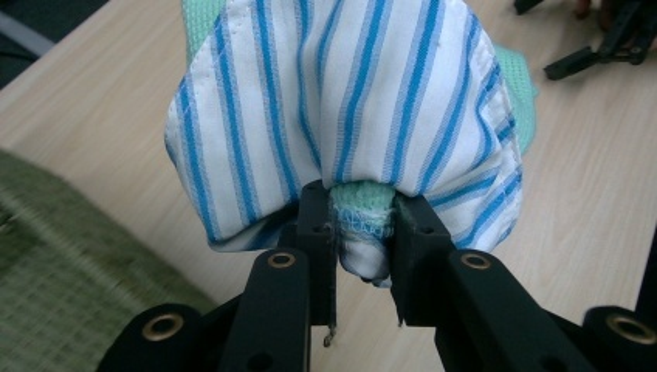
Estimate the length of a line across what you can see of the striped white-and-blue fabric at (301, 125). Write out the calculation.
Real size ≈ 9.9 cm
Edge pixels: (168, 125), (513, 125)
Size in the image = 513 − 168 = 345 px
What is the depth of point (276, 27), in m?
0.091
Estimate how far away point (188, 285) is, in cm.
25.6
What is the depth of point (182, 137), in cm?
9.5
